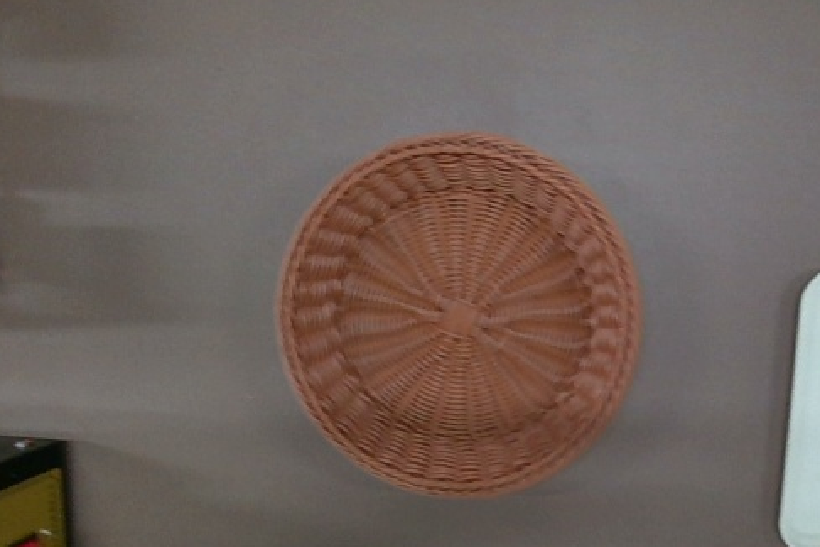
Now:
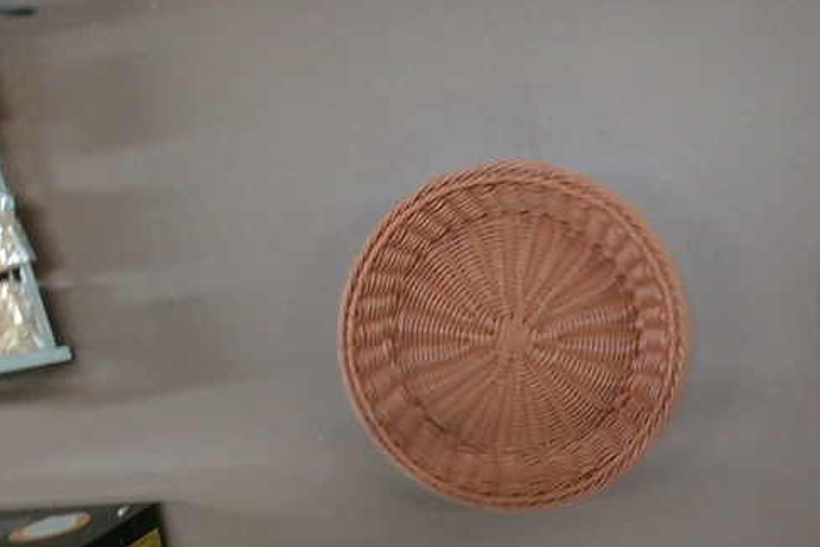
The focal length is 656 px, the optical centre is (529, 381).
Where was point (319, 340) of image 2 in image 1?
[260, 292]
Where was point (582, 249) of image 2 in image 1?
[544, 236]
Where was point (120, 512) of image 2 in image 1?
[20, 445]
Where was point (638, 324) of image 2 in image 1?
[591, 322]
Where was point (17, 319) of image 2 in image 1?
out of view
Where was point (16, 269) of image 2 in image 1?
out of view
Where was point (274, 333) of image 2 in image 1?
[213, 279]
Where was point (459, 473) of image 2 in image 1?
[388, 450]
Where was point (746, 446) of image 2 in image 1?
[685, 461]
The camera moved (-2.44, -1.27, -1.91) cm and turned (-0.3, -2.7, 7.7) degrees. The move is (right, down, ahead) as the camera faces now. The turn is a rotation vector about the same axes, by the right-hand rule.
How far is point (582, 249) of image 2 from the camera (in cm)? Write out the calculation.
Same point in image 1: (544, 236)
Lens distortion: small
Corrected for the turn = (544, 236) rotated by (0.3, 2.7, -7.7) degrees = (555, 229)
Parallax in x = 555 - 582 = -27 px
Pixels from centre = 555 - 529 = 26 px
Depth = (focal length × move right - pixels from centre × move ahead) / parallax = (656 × (-2.44) - 26 × (-1.91)) / (-27) = (-1600.64 - (-49.66)) / (-27) = -1550.98 / (-27) = 57.4 cm
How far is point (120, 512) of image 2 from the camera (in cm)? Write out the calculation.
Same point in image 1: (20, 445)
Lens distortion: small
Corrected for the turn = (20, 445) rotated by (0.3, 2.7, -7.7) degrees = (80, 503)
Parallax in x = 80 - 120 = -40 px
Pixels from centre = 80 - 529 = -449 px
Depth = (focal length × move right - pixels from centre × move ahead) / parallax = (656 × (-2.44) - (-449) × (-1.91)) / (-40) = (-1600.64 - 857.59) / (-40) = -2458.23 / (-40) = 61.5 cm
